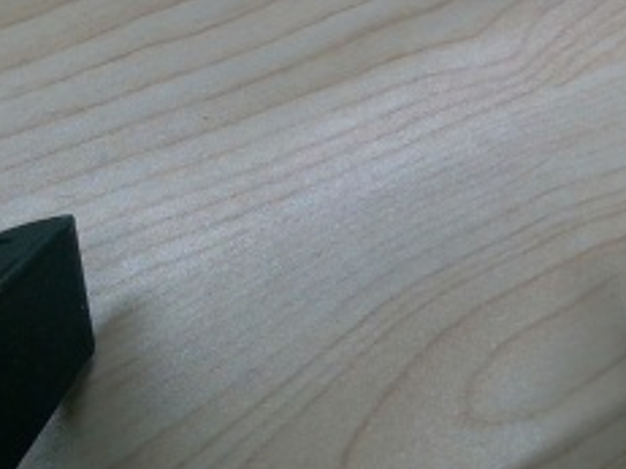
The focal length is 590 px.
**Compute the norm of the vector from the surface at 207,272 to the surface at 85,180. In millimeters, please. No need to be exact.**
29

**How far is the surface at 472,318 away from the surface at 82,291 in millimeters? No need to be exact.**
60

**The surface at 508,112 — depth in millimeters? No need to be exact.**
112

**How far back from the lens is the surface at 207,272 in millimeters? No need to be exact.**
99

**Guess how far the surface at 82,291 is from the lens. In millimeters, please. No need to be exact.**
82

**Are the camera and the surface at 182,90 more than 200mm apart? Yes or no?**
No

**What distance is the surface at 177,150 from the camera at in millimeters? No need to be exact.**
108

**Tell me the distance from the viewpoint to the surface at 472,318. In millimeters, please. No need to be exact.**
95

